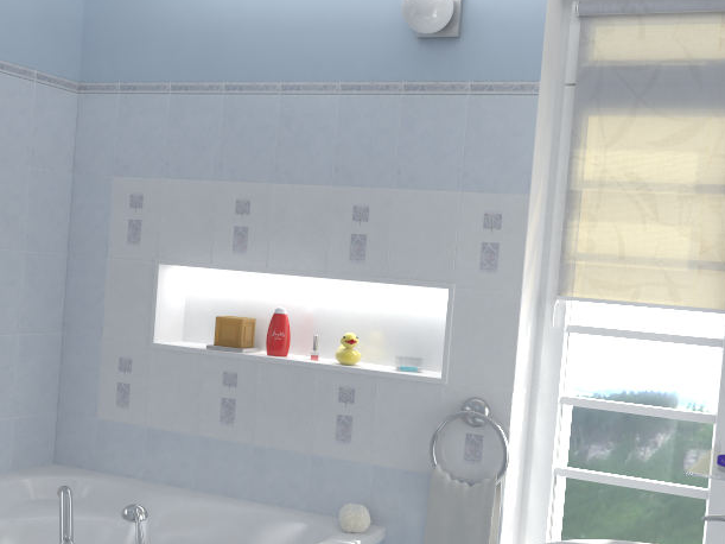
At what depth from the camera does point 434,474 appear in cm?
362

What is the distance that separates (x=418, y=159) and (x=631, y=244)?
80cm

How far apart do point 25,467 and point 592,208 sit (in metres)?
2.48

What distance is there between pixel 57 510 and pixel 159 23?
1951mm

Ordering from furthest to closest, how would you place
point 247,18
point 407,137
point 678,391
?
point 247,18 → point 407,137 → point 678,391

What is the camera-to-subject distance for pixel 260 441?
4.00 metres

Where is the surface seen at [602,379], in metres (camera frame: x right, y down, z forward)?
(0.84, 0.38, 3.65)

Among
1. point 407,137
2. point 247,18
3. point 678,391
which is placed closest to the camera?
point 678,391

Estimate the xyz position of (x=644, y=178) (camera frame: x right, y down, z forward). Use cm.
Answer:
(96, -32, 358)

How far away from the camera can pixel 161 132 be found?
13.9ft

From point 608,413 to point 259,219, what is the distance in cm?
148

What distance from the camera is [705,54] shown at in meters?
3.50

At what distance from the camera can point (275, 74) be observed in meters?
4.02

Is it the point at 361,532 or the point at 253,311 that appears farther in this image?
the point at 253,311

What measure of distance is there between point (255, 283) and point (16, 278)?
94 cm

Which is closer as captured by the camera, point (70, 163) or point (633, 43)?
point (633, 43)

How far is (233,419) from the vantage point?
4.06m

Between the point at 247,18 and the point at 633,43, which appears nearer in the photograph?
the point at 633,43

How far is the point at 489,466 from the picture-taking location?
142 inches

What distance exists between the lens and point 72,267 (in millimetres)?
4424

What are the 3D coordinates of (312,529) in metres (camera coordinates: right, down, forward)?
(-0.18, 0.93, 3.77)

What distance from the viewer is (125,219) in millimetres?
4310

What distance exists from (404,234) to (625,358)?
0.89 meters
